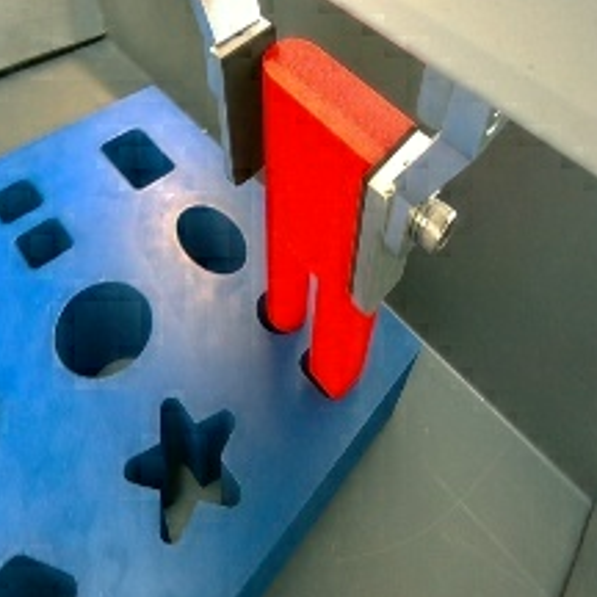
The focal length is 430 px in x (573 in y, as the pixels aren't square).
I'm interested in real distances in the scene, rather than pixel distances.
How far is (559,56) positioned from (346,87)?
70mm

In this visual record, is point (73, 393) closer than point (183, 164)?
Yes

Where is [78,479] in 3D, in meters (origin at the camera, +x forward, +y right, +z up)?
(0.162, -0.084, -0.052)

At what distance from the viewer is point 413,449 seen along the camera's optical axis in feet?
0.794

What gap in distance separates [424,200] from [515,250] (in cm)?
15.9

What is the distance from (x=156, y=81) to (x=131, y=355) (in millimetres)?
231

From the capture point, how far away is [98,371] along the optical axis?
0.770 feet

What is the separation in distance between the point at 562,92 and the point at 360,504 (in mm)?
189

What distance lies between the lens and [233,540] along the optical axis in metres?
0.158

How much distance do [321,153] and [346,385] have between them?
0.084 metres

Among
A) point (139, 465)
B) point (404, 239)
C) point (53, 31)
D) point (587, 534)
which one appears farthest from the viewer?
point (53, 31)

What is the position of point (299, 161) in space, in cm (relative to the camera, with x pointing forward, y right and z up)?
(13.2, 0.0, 3.1)

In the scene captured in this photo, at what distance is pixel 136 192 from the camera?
245mm

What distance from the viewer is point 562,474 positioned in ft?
0.803

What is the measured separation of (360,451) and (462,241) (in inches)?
4.32

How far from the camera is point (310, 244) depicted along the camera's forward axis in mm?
146

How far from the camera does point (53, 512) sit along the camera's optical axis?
15.5 cm

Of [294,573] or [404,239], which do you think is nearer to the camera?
[404,239]

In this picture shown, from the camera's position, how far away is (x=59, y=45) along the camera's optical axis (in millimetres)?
395

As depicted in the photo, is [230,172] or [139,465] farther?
[139,465]

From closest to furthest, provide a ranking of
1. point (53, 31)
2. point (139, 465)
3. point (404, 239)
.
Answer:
point (404, 239) → point (139, 465) → point (53, 31)

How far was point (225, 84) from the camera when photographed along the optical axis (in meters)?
0.129

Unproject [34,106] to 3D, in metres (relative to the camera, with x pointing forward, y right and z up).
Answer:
(0.356, -0.223, 0.122)
